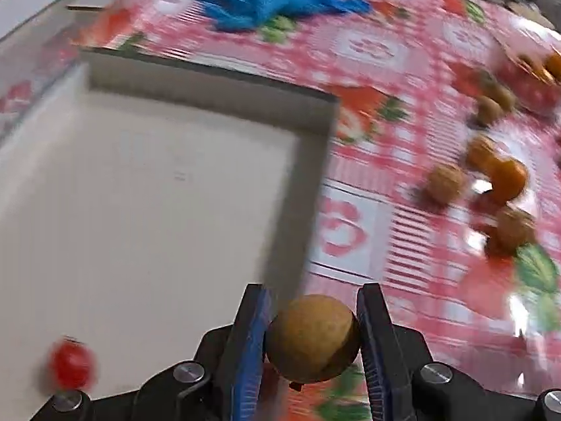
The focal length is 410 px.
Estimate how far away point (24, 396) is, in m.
0.145
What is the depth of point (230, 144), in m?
0.282
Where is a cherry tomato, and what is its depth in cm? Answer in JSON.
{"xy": [72, 367], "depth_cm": 14.7}
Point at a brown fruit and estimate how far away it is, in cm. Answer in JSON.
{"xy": [315, 337], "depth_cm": 10.2}
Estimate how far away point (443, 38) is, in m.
0.483
